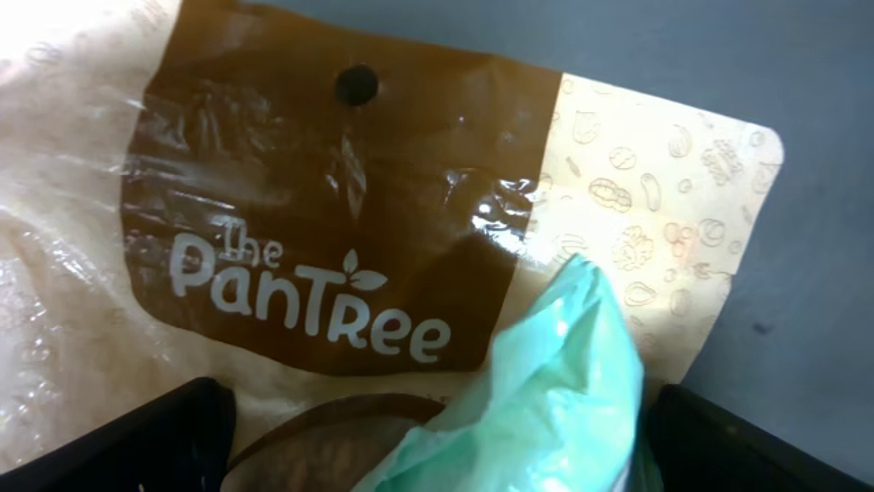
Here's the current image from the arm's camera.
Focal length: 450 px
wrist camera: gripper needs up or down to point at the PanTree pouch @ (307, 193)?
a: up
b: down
a: up
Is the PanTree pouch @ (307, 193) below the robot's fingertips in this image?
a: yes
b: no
b: no
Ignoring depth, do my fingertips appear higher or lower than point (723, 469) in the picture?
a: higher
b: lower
a: higher
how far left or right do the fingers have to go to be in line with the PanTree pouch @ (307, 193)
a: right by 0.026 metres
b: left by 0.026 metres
b: left by 0.026 metres
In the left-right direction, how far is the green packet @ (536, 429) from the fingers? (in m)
Right by 0.017 metres.
